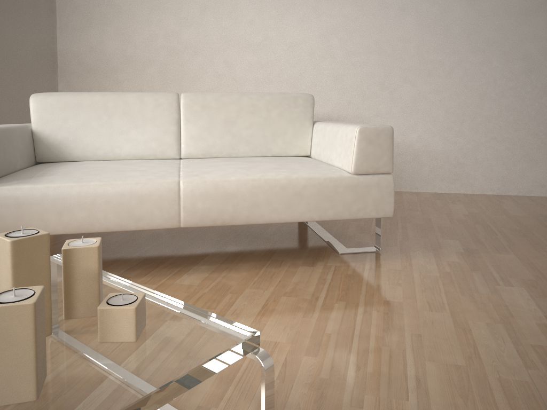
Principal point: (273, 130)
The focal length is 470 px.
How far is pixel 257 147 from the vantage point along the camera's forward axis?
96.8 inches

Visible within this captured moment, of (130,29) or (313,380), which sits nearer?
(313,380)

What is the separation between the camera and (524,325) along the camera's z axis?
4.55 ft

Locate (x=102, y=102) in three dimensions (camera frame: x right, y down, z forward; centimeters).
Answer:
(-86, -14, 236)

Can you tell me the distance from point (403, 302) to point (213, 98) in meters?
1.40

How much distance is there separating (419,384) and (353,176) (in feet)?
3.05

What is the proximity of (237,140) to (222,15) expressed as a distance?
185cm

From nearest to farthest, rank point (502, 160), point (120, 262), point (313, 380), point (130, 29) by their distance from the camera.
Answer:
1. point (313, 380)
2. point (120, 262)
3. point (502, 160)
4. point (130, 29)

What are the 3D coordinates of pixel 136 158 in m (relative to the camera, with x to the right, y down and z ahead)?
(-0.69, 0.14, 2.35)

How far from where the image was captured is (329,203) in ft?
6.26

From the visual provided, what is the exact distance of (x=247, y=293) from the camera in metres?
1.64

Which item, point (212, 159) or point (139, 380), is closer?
point (139, 380)

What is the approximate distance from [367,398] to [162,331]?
52cm

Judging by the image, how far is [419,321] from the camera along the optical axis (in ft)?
4.67

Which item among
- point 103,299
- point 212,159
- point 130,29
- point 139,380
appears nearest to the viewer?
point 139,380

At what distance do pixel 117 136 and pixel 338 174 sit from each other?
1.13 m

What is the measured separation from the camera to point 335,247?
217cm

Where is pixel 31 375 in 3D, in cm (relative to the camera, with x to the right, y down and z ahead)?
(-33, 33, 63)

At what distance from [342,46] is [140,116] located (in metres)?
1.92

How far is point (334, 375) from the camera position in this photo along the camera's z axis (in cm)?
113

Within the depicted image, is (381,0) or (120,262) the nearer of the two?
(120,262)

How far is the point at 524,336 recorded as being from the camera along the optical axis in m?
1.32

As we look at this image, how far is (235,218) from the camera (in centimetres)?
184
